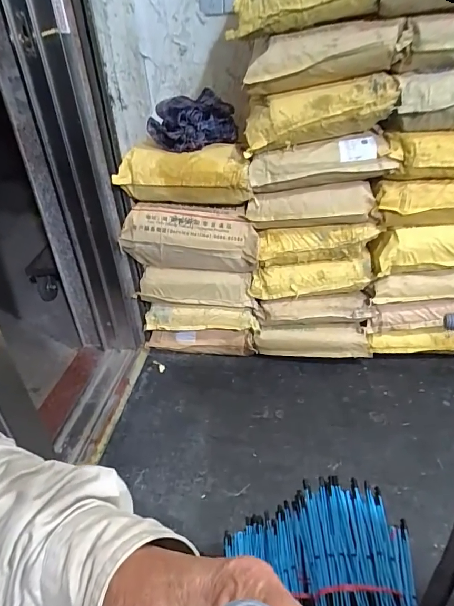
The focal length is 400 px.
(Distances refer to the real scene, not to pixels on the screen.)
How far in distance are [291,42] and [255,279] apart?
2.253 ft

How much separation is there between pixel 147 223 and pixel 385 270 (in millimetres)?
782

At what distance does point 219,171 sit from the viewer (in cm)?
120.3

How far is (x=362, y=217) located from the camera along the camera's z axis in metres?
1.217

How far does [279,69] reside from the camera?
102.1 centimetres

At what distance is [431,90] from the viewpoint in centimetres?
103.0

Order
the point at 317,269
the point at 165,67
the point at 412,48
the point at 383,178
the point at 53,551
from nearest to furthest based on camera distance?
the point at 53,551 < the point at 412,48 < the point at 383,178 < the point at 317,269 < the point at 165,67

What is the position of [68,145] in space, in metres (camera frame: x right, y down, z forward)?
(-0.467, -0.464, 1.174)

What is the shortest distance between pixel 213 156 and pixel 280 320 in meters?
0.598

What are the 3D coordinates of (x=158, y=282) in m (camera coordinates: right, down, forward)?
(-0.244, -0.074, 1.408)

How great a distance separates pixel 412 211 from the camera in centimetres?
118.5

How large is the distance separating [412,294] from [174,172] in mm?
851

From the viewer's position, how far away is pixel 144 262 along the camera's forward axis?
1382 mm

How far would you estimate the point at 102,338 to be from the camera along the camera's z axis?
1.560 m

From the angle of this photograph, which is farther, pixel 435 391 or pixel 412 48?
pixel 435 391

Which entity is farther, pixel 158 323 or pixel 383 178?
pixel 158 323

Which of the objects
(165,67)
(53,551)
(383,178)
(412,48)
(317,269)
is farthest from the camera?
(165,67)

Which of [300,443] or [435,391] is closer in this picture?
[300,443]

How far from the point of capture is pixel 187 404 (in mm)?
1321

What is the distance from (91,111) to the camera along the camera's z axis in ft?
3.695

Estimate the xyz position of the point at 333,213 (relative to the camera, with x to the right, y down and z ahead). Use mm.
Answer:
(323, -271, 1204)

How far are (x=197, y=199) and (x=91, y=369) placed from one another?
742mm

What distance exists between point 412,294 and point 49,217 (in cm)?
123.2
